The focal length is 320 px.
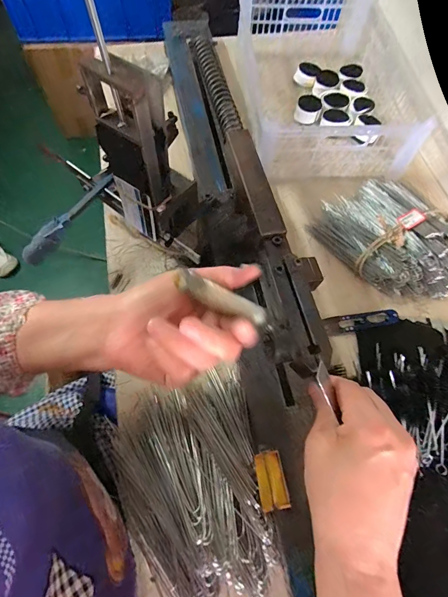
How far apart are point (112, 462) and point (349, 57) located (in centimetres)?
88.3

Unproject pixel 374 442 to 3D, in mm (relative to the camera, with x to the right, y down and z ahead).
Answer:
(94, 90, 207)

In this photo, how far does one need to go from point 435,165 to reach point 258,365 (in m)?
0.490

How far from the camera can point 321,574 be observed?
7.69 inches

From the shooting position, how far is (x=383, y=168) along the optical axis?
56.1cm

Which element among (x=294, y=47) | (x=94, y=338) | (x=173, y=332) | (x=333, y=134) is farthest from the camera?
(x=294, y=47)

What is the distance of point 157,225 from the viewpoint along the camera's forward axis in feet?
1.327

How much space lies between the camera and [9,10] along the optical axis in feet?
3.679

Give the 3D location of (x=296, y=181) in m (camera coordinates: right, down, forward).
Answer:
(0.129, -0.208, 0.569)

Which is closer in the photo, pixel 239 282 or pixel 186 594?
pixel 239 282

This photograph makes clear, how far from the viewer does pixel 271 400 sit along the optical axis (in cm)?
38.6

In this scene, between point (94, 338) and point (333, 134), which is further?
point (333, 134)

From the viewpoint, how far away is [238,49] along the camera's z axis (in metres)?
0.660

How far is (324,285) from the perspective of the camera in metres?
0.475

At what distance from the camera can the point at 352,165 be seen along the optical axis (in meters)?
0.557

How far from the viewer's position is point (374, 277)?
0.476m

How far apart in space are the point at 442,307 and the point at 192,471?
41.6cm

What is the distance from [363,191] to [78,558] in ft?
1.893

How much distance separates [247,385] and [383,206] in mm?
359

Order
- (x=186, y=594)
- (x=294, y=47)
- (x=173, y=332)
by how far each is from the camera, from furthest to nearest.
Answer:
(x=294, y=47), (x=186, y=594), (x=173, y=332)

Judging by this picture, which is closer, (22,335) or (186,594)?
(22,335)

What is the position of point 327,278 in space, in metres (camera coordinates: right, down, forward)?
(0.154, -0.031, 0.480)

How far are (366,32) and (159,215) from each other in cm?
64.5
